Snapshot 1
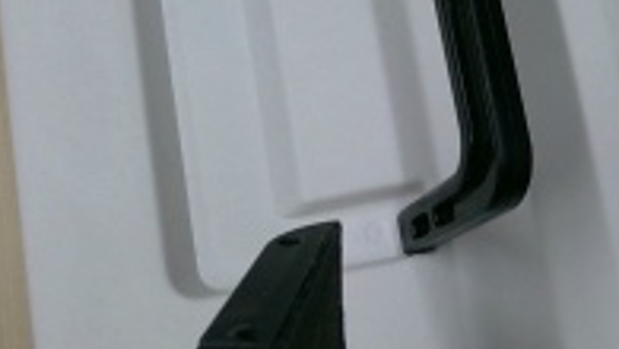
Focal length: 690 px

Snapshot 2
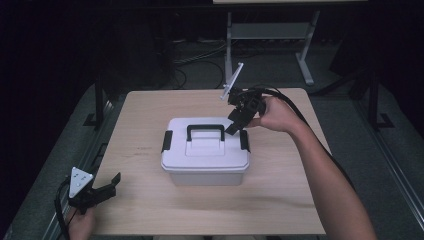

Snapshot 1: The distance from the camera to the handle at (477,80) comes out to twelve centimetres.
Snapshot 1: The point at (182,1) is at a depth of seventeen centimetres.
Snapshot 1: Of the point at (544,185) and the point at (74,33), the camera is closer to the point at (544,185).
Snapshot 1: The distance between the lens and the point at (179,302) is sixteen centimetres.
